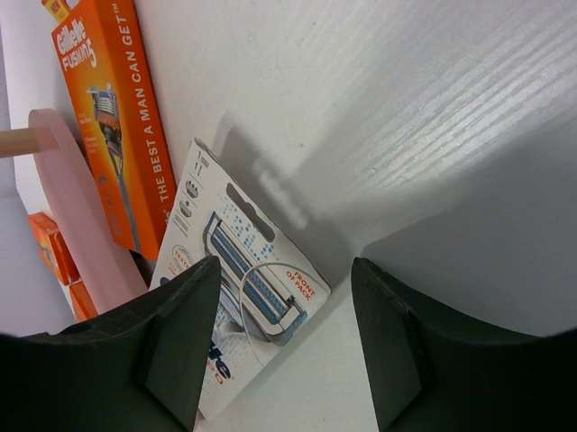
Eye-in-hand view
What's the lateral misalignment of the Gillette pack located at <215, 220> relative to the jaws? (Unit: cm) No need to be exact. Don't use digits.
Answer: Left: three centimetres
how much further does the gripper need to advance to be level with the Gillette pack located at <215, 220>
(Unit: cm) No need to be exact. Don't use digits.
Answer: Four centimetres
